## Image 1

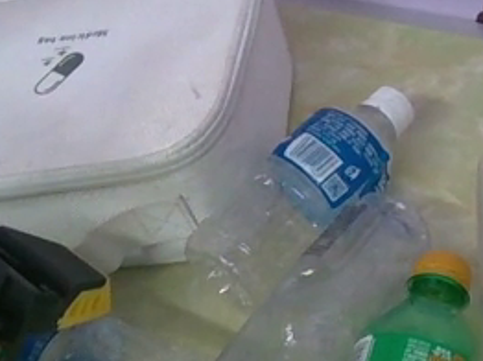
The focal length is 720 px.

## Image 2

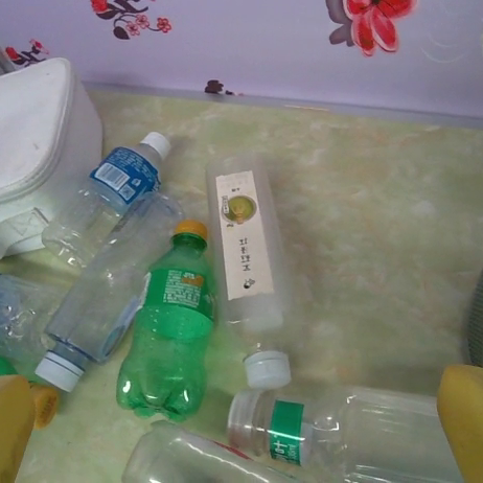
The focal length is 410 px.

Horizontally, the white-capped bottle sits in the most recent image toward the left.
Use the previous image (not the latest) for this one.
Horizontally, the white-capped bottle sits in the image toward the right.
